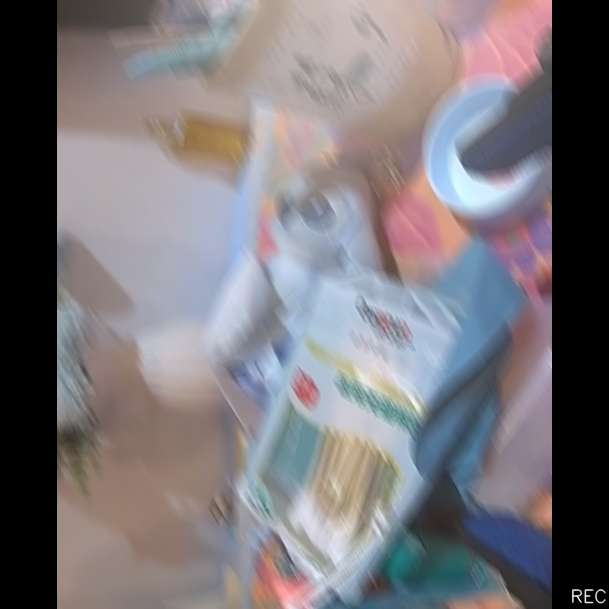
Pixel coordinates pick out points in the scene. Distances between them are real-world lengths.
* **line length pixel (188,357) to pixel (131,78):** 0.371 m.
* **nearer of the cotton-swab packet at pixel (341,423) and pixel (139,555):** The cotton-swab packet at pixel (341,423).
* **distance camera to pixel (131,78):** 0.425 m.
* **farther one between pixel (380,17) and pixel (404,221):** Pixel (404,221).
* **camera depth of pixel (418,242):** 0.215 m.
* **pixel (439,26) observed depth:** 0.185 m.
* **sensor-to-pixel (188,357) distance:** 0.360 m.
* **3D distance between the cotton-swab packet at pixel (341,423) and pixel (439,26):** 0.226 m.
